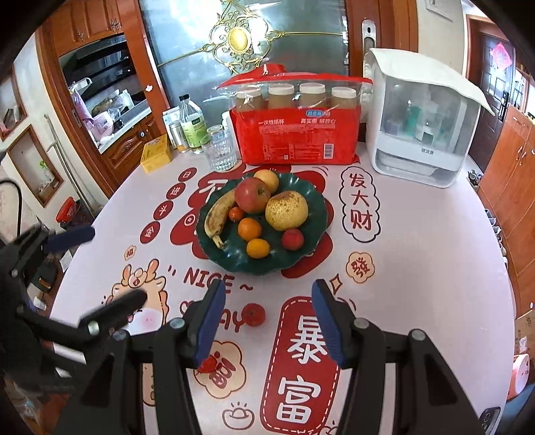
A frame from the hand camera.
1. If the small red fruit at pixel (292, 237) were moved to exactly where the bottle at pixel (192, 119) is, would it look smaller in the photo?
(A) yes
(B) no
A
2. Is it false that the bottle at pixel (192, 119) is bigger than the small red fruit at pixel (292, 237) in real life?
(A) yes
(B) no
B
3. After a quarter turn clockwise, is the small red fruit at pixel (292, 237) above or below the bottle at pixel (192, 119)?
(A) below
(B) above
A
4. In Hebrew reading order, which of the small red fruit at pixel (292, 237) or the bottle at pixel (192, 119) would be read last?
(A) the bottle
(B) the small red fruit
A
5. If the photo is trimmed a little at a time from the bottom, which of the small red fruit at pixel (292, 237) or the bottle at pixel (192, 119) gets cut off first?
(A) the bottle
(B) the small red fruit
B
